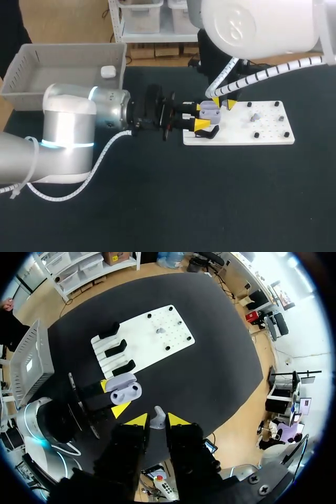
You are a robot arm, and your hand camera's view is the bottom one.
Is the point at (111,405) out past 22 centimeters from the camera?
no
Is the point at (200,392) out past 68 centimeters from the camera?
no
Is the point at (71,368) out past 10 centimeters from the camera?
yes
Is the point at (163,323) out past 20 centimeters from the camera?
yes
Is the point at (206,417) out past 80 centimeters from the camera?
no
